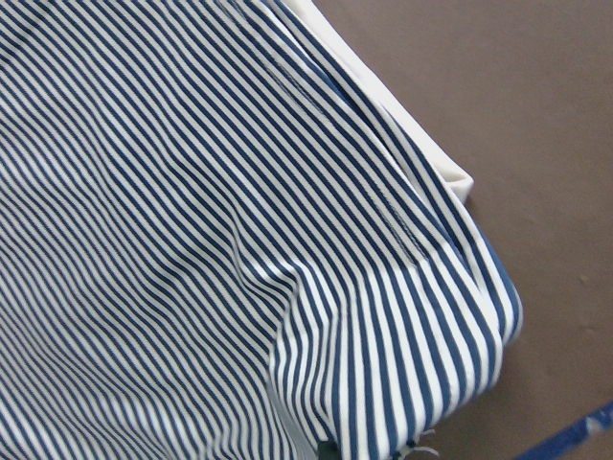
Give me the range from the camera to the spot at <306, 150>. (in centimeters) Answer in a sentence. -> The range from the camera to the spot at <306, 150> is 26.4 centimetres.
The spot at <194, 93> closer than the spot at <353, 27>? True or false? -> false
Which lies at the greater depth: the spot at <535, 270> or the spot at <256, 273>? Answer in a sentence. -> Between the spot at <535, 270> and the spot at <256, 273>, the one lying at greater depth is the spot at <256, 273>.
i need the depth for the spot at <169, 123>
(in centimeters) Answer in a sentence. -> The depth of the spot at <169, 123> is 29.1 centimetres.
